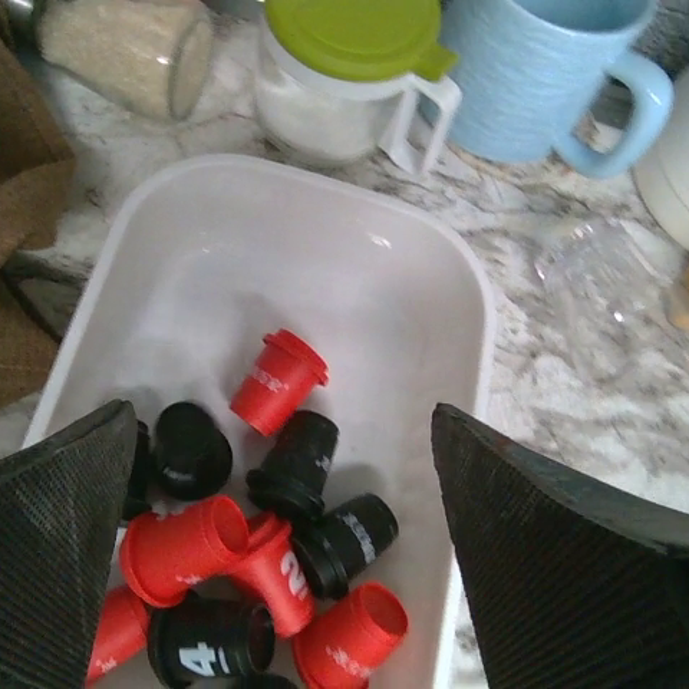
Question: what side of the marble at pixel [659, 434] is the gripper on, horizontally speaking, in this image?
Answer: left

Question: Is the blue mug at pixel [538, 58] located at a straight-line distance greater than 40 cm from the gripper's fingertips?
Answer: Nope.

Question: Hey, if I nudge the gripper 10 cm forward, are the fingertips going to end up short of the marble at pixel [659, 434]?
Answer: Nope.

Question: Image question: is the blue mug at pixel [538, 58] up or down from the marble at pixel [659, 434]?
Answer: up

